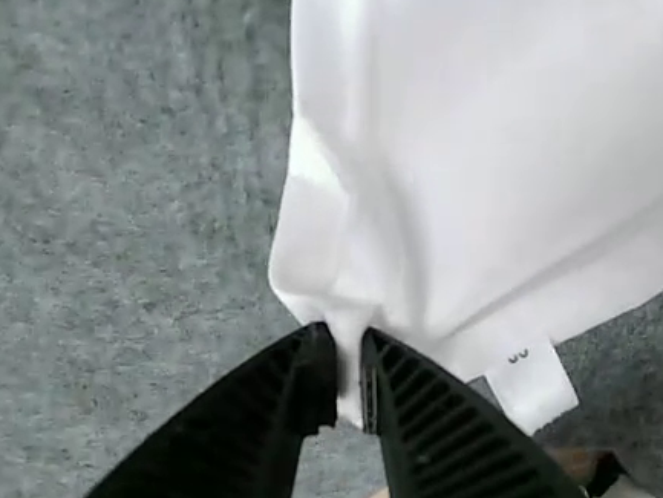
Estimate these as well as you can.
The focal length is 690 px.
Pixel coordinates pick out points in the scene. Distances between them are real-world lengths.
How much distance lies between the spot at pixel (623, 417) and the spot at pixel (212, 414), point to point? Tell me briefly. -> Around 0.199 m, point to point.
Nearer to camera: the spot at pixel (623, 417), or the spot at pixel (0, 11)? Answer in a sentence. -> The nearer one is the spot at pixel (0, 11).
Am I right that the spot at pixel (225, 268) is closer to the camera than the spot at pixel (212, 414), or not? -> no
